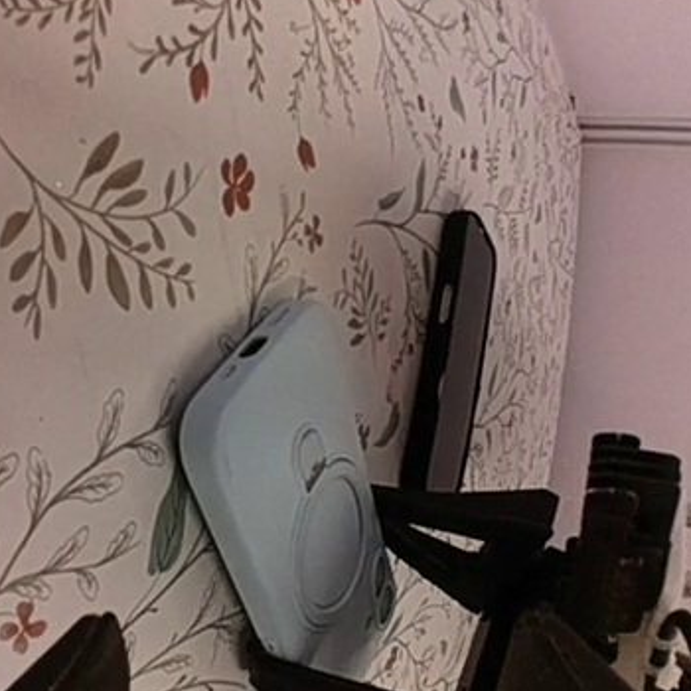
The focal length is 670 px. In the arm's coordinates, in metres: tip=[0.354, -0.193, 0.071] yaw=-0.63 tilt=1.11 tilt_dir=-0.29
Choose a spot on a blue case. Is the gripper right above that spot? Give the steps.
Blue case: at (269, 437)
Where the gripper would land: (28, 539)
Gap right in the image ≈ 0.072 m
Gap up in the image ≈ 0.005 m
Image right, in the arm's axes = (cos(yaw), sin(yaw)) = (cos(-0.63), sin(-0.63)) = (0.808, -0.589)
Image up, in the arm's axes = (-sin(yaw), cos(yaw)) = (0.589, 0.808)
Move = gap right * image right + gap up * image up = 0.072 * (0.808, -0.589) + 0.005 * (0.589, 0.808) = (0.061, -0.038) m
Target = tip + move = (0.354, -0.193) + (0.061, -0.038) = (0.415, -0.231) m
Length of the move = sqrt(0.061^2 + (-0.038)^2) = 0.072 m
Lined up (within 0.02 m)? 0.072 >= 0.02, so no
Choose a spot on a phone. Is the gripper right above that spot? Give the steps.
Phone: at (439, 429)
Where the gripper would land: (28, 539)
Gap right in the image ≈ 0.223 m
Gap up in the image ≈ -0.037 m (measured parallel to the ground, though from here the point appears above the landing spot)
Image right, in the arm's axes = (cos(yaw), sin(yaw)) = (cos(-0.63), sin(-0.63)) = (0.808, -0.589)
Image up, in the arm's axes = (-sin(yaw), cos(yaw)) = (0.589, 0.808)
Move = gap right * image right + gap up * image up = 0.223 * (0.808, -0.589) + (-0.037) * (0.589, 0.808) = (0.158, -0.161) m
Target = tip + move = (0.354, -0.193) + (0.158, -0.161) = (0.512, -0.354) m
Length of the move = sqrt(0.158^2 + (-0.161)^2) = 0.226 m
Lined up (within 0.02 m)? 0.226 >= 0.02, so no
